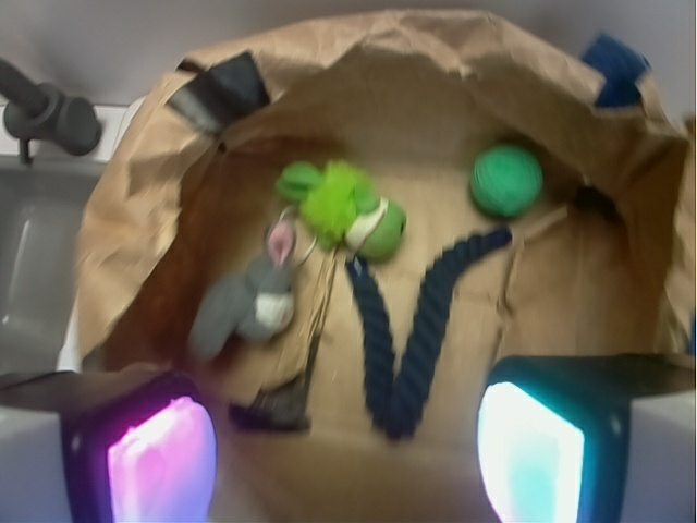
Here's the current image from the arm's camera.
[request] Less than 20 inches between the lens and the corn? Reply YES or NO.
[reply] I can't find the corn in this picture.
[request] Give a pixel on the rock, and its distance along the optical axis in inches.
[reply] I can't tell, because I don't see any rock.
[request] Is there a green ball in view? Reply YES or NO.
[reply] YES
